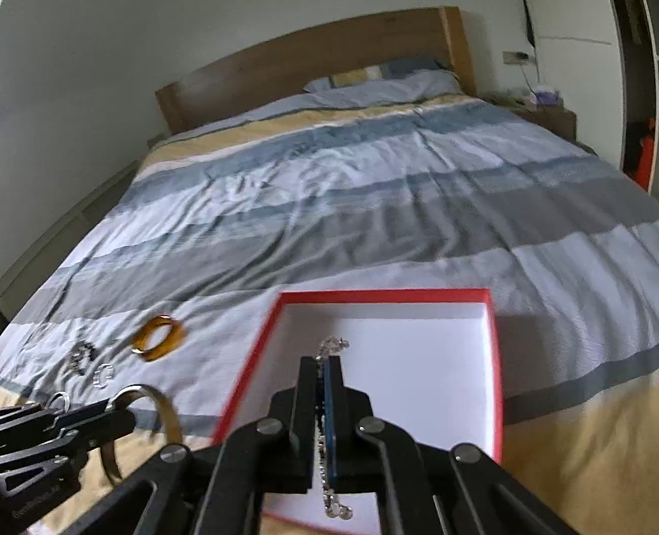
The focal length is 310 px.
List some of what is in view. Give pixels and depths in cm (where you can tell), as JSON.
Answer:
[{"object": "silver chain", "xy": [330, 496]}, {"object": "nightstand", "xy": [547, 118], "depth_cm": 117.2}]

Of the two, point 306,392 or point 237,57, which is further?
point 237,57

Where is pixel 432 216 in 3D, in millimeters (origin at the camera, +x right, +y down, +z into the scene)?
(148, -74, 424)

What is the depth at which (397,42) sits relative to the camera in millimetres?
1313

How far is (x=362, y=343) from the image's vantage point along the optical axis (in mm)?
285

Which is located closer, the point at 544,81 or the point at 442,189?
the point at 442,189

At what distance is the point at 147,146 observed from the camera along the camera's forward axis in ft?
5.938

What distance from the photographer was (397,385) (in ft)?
0.795

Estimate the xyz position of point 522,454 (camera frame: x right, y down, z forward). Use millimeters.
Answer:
(142, 133, 162)

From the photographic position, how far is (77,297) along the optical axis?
54.6 centimetres

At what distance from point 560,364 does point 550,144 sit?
0.604 m

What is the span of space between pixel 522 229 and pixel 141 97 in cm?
222.7

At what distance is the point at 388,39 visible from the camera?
1.308 m

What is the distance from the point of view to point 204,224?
2.059 feet

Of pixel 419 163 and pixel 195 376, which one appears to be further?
pixel 419 163

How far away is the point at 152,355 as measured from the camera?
340 mm

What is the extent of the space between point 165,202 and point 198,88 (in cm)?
111.8

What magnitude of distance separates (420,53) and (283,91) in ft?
2.594
